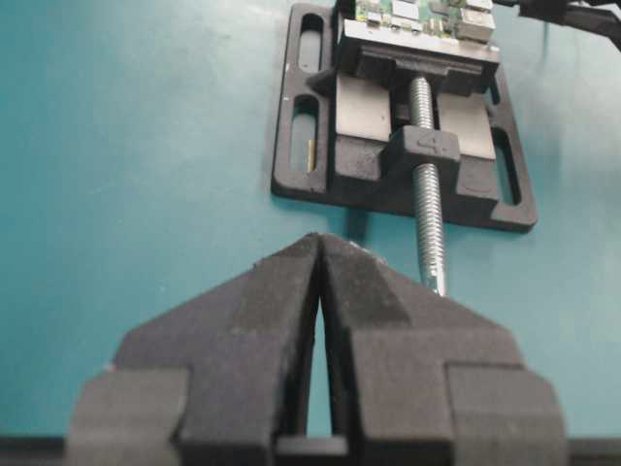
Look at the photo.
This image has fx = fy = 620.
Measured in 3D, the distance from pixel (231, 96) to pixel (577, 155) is 25.1 cm.
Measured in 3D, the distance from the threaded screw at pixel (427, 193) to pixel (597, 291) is 13.1 cm.
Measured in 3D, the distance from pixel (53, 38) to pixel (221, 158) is 15.2 cm.
